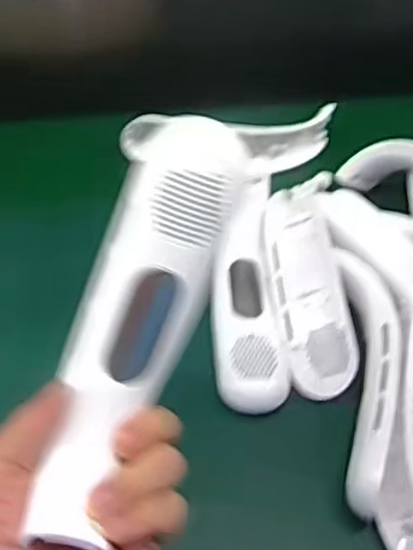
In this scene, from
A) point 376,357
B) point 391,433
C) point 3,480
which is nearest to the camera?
point 3,480

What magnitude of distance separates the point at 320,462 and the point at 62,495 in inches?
8.91

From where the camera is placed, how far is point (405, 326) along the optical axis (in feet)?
1.576

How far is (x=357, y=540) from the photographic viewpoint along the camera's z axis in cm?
44.3

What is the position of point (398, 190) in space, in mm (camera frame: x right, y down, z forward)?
(166, -74, 600)

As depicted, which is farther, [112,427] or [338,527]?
[338,527]

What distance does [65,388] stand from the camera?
308 mm

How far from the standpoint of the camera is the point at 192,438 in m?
0.483

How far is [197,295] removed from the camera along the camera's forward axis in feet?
1.029

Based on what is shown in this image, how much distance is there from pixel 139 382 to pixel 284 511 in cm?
18.7

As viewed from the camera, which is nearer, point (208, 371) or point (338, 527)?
point (338, 527)

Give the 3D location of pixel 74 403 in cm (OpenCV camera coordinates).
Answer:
(-6.2, 6.0, 30.8)

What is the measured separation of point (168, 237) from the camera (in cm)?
30.1

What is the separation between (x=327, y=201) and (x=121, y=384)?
30.7 cm

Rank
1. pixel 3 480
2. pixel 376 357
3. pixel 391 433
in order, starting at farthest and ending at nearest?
pixel 376 357 > pixel 391 433 > pixel 3 480

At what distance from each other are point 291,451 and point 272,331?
0.297 feet

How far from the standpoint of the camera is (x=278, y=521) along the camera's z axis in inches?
17.66

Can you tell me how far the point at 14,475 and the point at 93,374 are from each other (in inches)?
2.26

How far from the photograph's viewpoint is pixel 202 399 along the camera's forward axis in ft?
1.636

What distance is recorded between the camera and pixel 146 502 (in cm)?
29.8

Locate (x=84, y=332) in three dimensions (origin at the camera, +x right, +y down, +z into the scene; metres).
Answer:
(-0.059, 0.027, 0.315)

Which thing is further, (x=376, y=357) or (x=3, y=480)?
(x=376, y=357)
